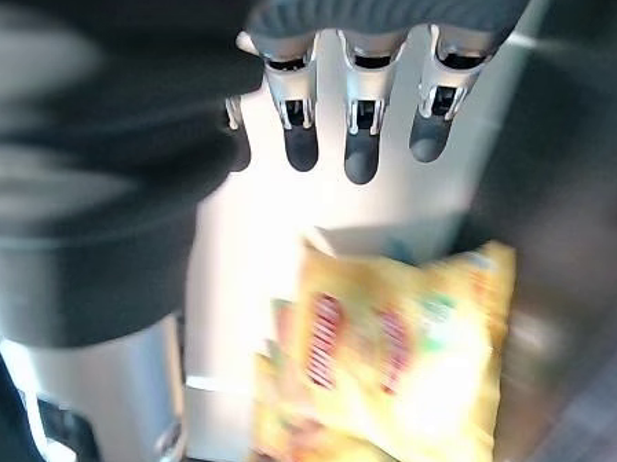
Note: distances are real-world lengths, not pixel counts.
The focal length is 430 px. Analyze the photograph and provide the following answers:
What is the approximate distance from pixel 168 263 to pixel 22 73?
0.034 meters

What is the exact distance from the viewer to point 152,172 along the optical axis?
0.200 feet

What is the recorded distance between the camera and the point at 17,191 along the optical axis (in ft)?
0.177

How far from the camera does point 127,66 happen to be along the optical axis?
0.170 ft

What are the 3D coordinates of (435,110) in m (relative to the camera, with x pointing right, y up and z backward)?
(0.049, 0.046, -0.175)

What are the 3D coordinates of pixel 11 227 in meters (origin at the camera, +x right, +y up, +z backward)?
(-0.038, 0.000, -0.055)

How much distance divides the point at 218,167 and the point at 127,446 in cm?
5.5

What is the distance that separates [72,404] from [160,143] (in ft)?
0.157

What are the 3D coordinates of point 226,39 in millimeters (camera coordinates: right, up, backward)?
(-12, 27, -63)

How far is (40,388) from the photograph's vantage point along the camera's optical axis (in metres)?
0.070

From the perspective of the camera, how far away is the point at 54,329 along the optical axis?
65 mm

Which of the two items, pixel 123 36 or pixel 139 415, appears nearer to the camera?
pixel 123 36

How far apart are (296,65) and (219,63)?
0.338 ft

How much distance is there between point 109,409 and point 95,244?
0.106 ft

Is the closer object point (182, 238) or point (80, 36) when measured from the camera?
point (80, 36)

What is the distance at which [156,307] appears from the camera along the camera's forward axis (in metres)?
0.072

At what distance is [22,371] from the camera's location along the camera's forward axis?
0.229 ft

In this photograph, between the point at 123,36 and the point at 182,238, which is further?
the point at 182,238

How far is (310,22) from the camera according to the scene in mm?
86

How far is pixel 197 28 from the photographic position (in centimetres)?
5.8

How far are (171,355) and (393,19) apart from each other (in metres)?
0.078
